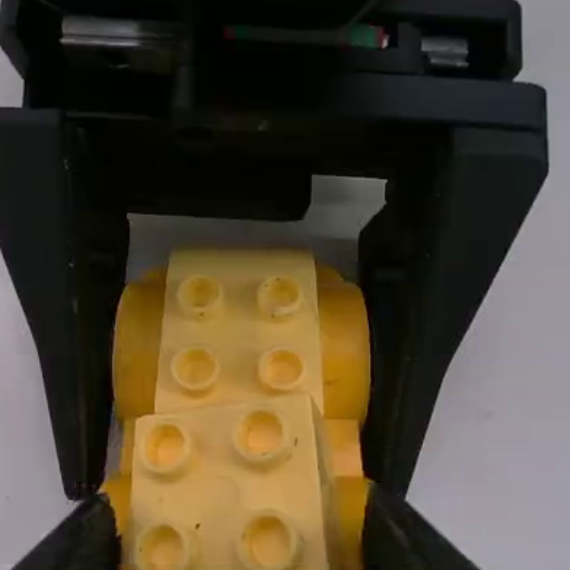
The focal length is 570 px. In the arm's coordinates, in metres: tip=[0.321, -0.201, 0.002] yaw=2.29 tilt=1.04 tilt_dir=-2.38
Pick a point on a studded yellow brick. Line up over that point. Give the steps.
Studded yellow brick: pixel (239, 543)
Going straight down, the gripper lands at: (239, 519)
Offset right in the picture ≈ 0.000 m
Offset up in the picture ≈ -0.006 m
Picture right, in the arm's axes = (cos(yaw), sin(yaw)) = (cos(2.29), sin(2.29)) = (-0.659, 0.752)
Picture up, in the arm's axes = (-sin(yaw), cos(yaw)) = (-0.752, -0.659)
Move = offset right × picture right + offset up × picture up = 0.000 × (-0.659, 0.752) + (-0.006) × (-0.752, -0.659) = (0.005, 0.004) m
Goal = tip + move = (0.321, -0.201) + (0.005, 0.004) = (0.326, -0.197) m
Distance to move = √(0.005² + 0.004²) = 0.006 m
Lined up before moving (within 0.02 m)? 0.006 < 0.02, so yes
